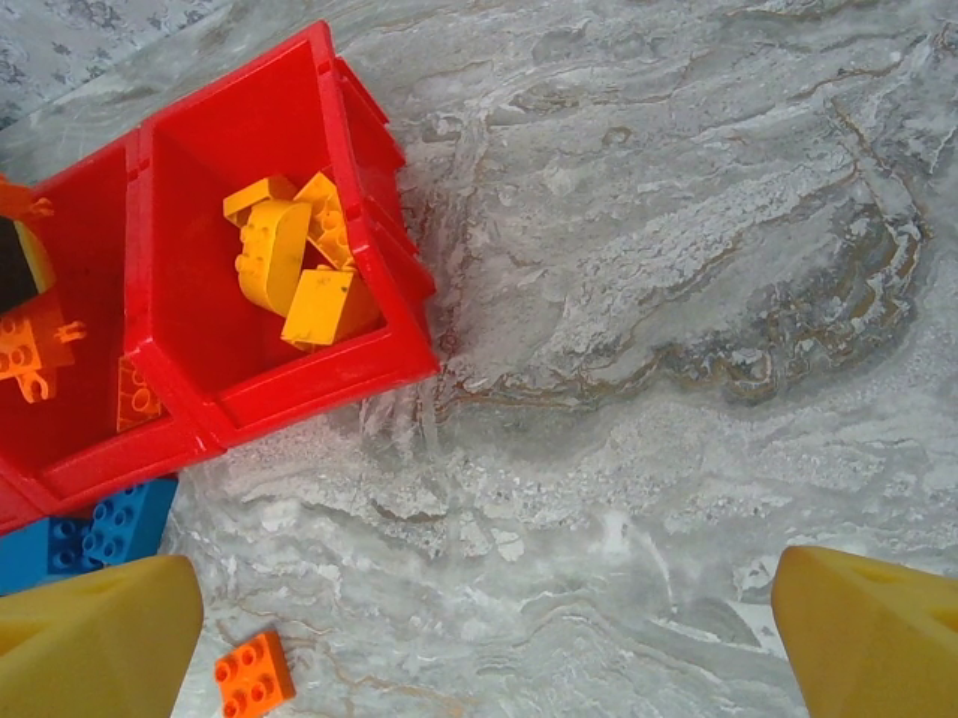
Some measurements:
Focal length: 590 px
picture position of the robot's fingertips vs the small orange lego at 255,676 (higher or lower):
higher
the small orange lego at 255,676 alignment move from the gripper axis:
105 mm left, then 174 mm down
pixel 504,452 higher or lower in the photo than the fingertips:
higher
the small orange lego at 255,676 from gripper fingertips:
231 mm
